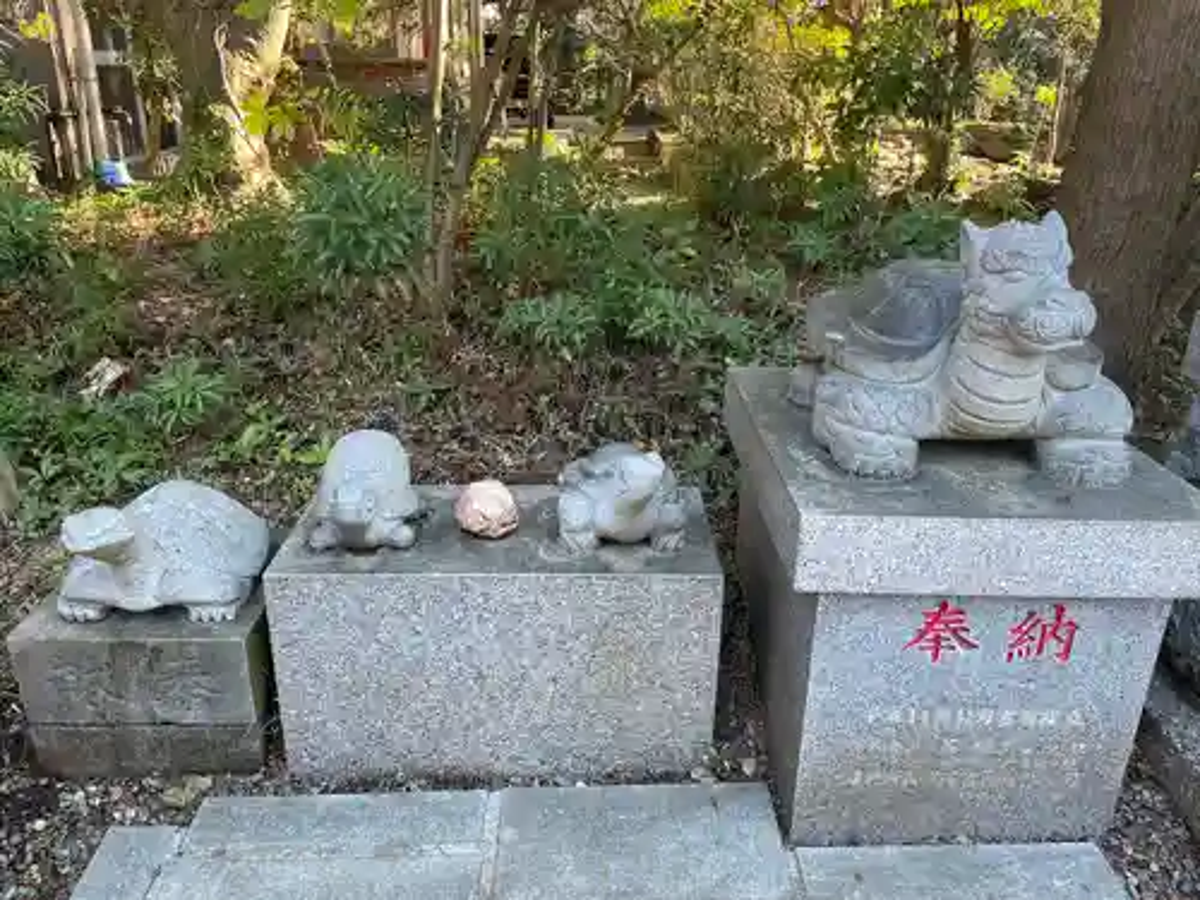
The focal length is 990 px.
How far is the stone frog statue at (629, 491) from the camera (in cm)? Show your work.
Endpoints: (557, 502), (684, 502)
Actual size ≈ 34.2 cm
Size in the image = 684 - 557 = 127 px
Distance = focal length · actual size / size in the image = 990 · 34.2 / 127 = 266.6 cm
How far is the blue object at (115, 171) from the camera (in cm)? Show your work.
Endpoints: (97, 174), (131, 174)
Actual size ≈ 25.3 cm
Size in the image = 131 - 97 = 34 px
Distance = focal length · actual size / size in the image = 990 · 25.3 / 34 = 736.7 cm
